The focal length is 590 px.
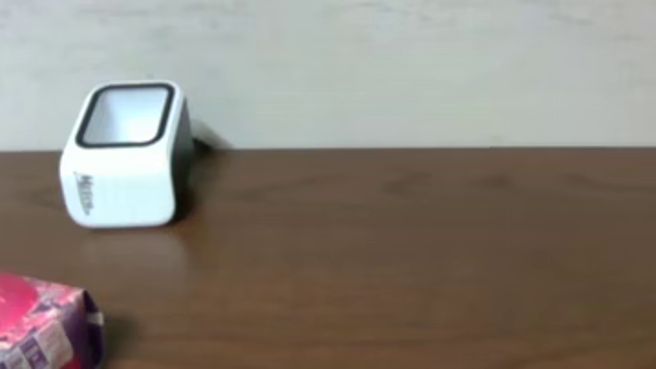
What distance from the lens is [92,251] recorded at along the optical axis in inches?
18.62

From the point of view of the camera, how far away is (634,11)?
52.5 centimetres

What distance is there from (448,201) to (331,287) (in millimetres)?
155

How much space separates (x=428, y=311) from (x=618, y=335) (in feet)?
0.382

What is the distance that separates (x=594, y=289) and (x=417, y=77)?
27.2 centimetres

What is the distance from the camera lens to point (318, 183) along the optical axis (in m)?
0.552

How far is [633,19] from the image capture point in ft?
1.729

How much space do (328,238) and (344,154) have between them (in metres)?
0.163

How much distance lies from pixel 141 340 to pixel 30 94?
1.197ft

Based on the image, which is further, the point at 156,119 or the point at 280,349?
the point at 156,119

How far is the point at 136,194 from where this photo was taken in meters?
0.477

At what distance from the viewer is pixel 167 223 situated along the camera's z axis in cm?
50.4

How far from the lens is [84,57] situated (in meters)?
0.601

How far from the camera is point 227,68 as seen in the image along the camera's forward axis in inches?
23.20

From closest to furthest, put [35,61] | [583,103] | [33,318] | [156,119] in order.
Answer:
[33,318] < [156,119] < [583,103] < [35,61]

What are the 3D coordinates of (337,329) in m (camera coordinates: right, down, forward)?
(0.006, 0.091, 0.366)

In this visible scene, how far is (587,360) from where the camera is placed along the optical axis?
0.324m

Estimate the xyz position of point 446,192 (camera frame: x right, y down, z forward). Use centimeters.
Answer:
(10.6, 0.8, 52.2)

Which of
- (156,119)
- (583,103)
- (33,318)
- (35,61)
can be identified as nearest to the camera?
(33,318)

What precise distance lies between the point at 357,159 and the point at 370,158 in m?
0.013

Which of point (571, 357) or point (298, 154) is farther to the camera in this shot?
point (298, 154)

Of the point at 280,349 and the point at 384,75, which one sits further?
the point at 384,75

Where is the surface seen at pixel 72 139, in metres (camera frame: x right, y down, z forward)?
(-0.202, -0.034, 0.489)
